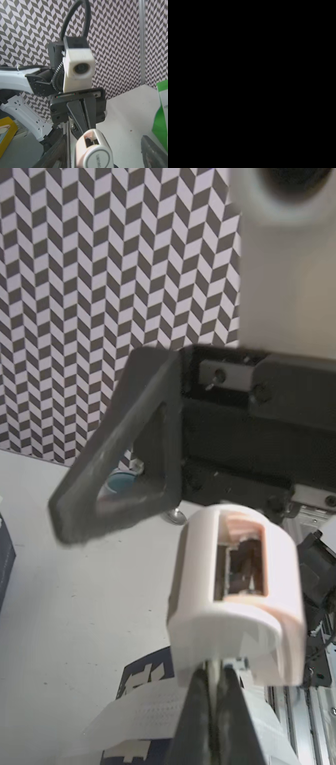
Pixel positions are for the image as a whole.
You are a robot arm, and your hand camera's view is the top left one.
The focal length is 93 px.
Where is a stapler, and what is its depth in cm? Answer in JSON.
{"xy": [94, 149], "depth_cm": 7.4}
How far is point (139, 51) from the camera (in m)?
0.746
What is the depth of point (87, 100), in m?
0.150
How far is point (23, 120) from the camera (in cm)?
35.9
